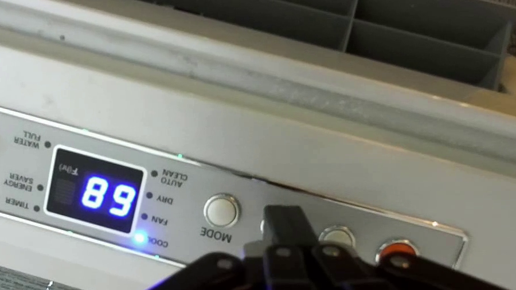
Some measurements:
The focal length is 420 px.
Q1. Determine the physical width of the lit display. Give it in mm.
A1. 41 mm

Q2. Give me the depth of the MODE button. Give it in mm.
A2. 182 mm

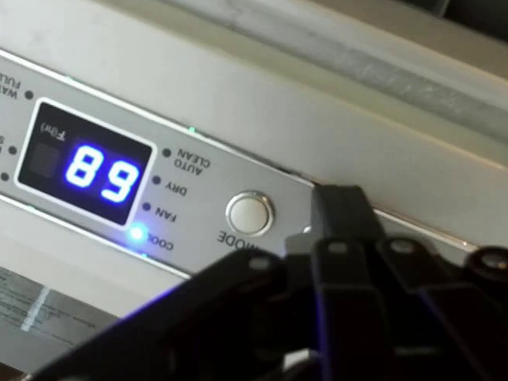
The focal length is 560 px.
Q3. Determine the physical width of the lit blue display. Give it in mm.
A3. 42 mm

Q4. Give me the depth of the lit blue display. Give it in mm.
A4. 187 mm

